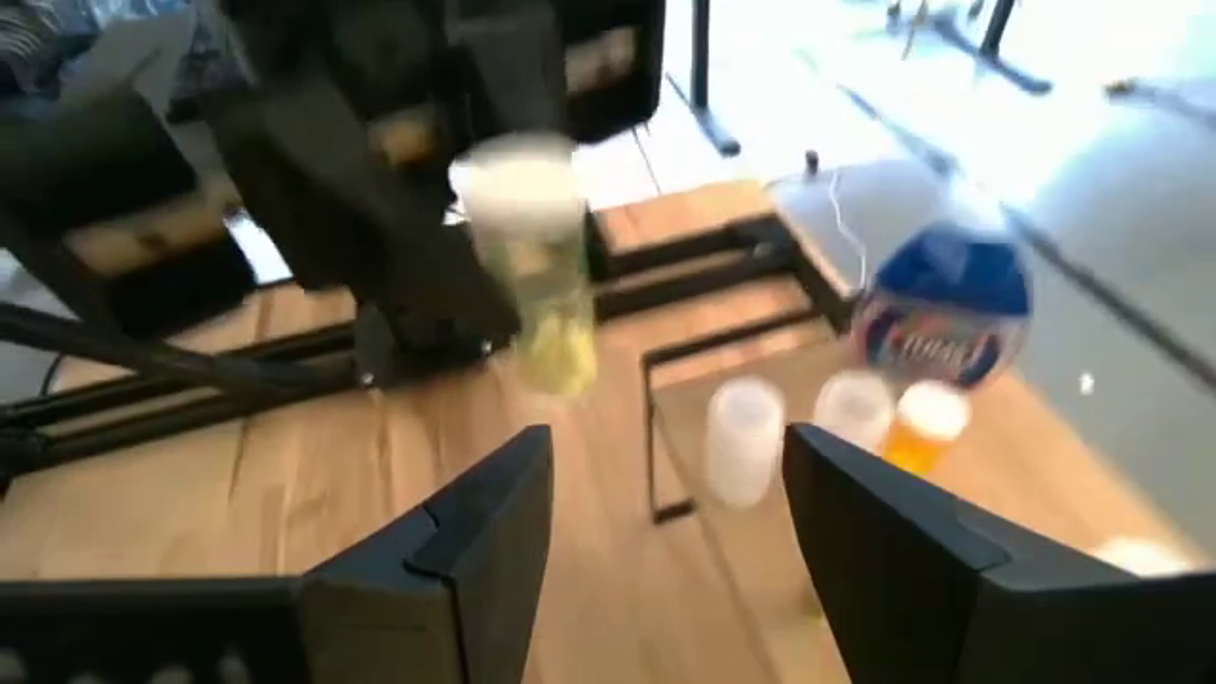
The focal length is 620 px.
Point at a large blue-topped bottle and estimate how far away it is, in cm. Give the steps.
Pixel: (943, 312)
Opposite edges: (872, 281), (1022, 335)
Size in the image = √((1022 - 872)² + (335 - 281)²) = 159 px
Physical size ≈ 7.2 cm
Distance = focal length × physical size / size in the image = 620 × 7.2 / 159 = 28.1 cm
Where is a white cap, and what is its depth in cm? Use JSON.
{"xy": [935, 407], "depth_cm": 26.0}
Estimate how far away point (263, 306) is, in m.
0.652
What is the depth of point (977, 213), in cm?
203.6
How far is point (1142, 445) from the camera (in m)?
1.416
